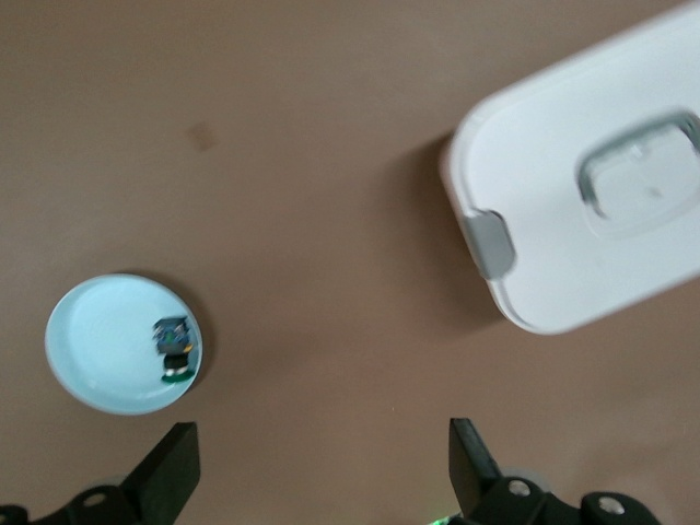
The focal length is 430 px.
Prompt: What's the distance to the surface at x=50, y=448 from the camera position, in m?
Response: Roughly 0.57 metres.

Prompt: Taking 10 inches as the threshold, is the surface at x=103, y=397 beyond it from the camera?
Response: yes

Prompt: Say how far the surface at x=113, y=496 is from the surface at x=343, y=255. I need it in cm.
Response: Around 44 centimetres.

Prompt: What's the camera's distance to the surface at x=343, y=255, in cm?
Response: 54 centimetres.

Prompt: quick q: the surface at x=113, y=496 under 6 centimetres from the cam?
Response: no

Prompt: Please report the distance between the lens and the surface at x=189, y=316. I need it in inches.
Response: 21 inches or so.

